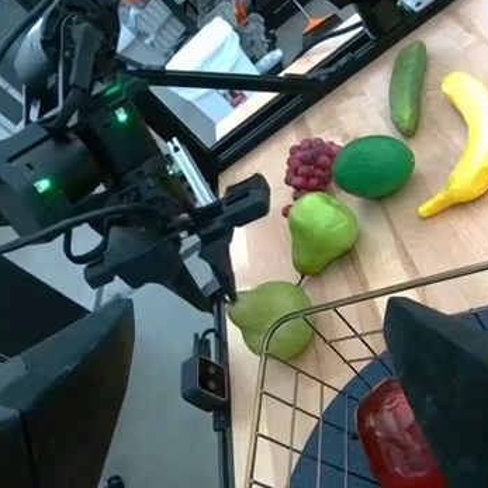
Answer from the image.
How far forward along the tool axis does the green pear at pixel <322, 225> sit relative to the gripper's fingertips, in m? 0.349 m
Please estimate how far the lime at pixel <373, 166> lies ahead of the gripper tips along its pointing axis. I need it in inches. 14.7 in
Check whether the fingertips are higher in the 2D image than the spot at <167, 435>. Yes
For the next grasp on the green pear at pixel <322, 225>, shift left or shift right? Right
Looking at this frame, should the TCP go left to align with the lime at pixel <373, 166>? No
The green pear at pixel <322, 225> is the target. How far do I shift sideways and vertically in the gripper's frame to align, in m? 0.101 m right / 0.098 m down
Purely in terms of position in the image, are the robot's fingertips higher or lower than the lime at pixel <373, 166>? Lower
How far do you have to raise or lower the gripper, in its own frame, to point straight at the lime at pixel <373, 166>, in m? 0.041 m down
